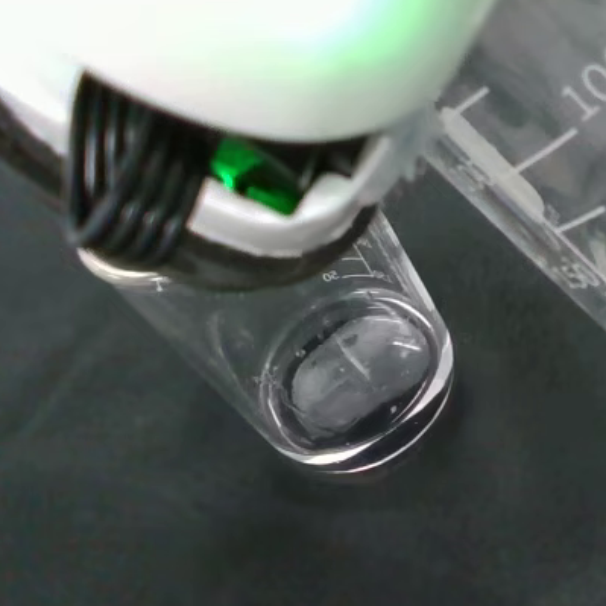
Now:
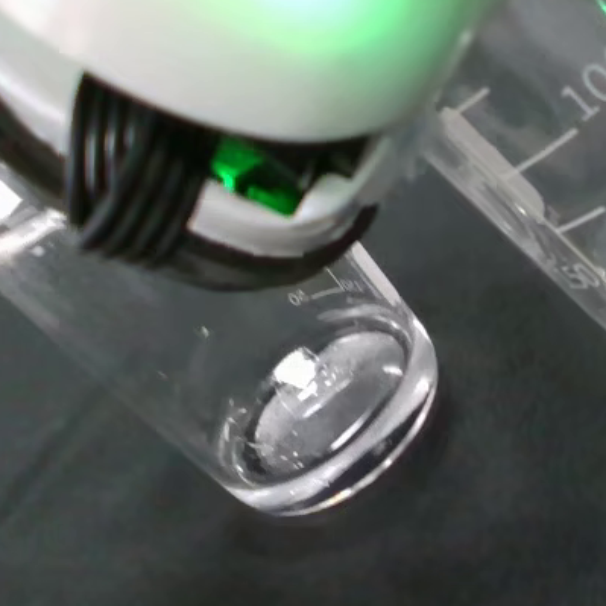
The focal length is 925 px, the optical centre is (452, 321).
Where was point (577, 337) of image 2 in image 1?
[573, 354]
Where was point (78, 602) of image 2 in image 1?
[125, 518]
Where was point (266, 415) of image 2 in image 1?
[298, 381]
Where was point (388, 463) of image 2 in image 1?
[410, 440]
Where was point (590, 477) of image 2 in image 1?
[583, 485]
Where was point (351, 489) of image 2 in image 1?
[379, 459]
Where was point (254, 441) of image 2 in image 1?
[290, 403]
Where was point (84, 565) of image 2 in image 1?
[125, 484]
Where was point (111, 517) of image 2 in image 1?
[145, 441]
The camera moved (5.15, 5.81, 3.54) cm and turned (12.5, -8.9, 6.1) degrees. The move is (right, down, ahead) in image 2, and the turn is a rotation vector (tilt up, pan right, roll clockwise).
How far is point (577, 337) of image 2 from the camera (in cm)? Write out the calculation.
In image 1: (573, 354)
Lens distortion: small
Corrected for the turn = (573, 354) rotated by (-12.5, 8.9, -6.1) degrees = (744, 544)
Parallax in y = 544 - 337 = 207 px
Pixels from centre = 544 - 321 = 223 px
Depth = (focal length · move down - pixels from centre · move ahead) / parallax = (925 · 5.81 - 223 · 3.54) / 207 = (5374.25 - 789.42) / 207 = 4584.83 / 207 = 22.1 cm
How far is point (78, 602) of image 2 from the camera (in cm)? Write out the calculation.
In image 1: (125, 518)
Lens distortion: small
Corrected for the turn = (125, 518) rotated by (-12.5, 8.9, -6.1) degrees = (295, 758)
Parallax in x = 295 - 78 = 217 px
Pixels from centre = 295 - 452 = -157 px
Depth = (focal length · move right - pixels from centre · move ahead) / parallax = (925 · 5.15 - (-157) · 3.54) / 217 = (4763.75 - (-555.78)) / 217 = 5319.53 / 217 = 24.5 cm
